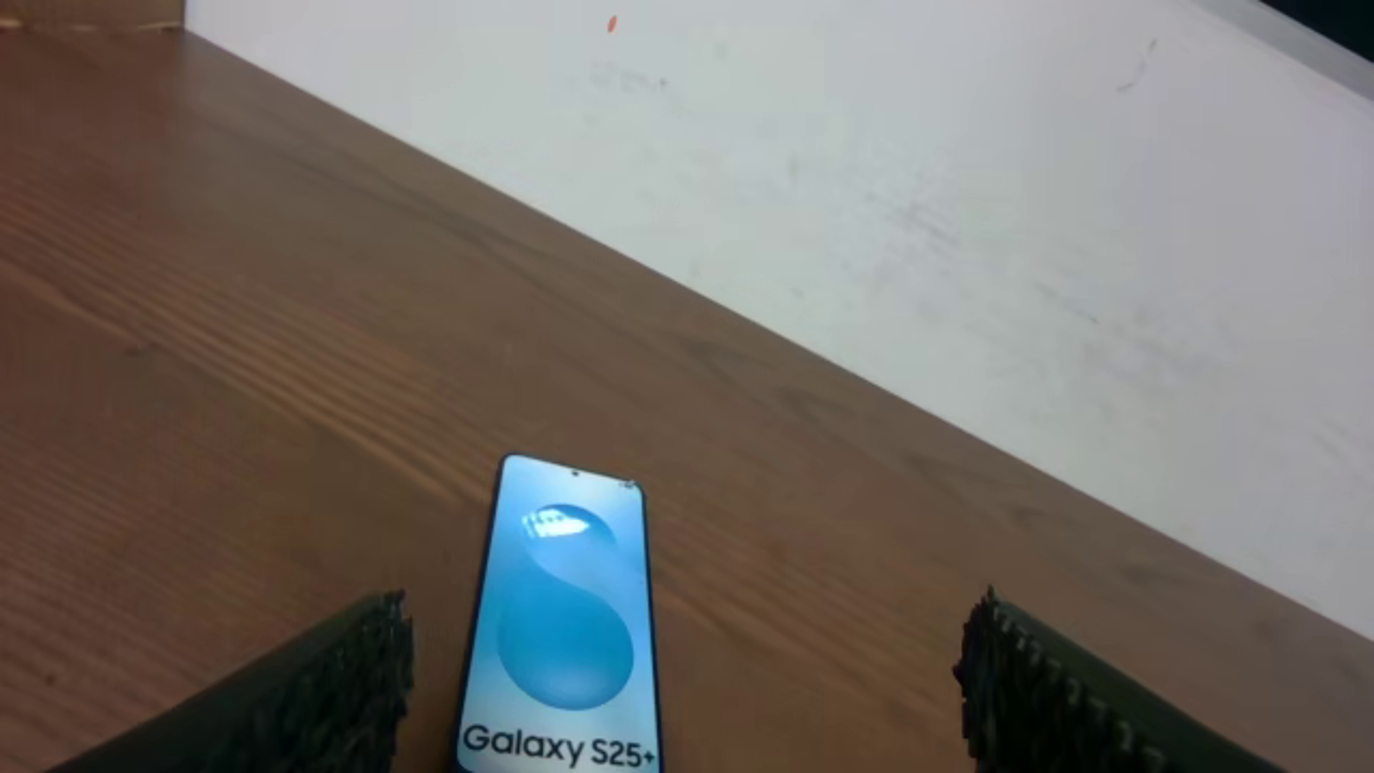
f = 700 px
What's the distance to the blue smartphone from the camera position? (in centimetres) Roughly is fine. 27
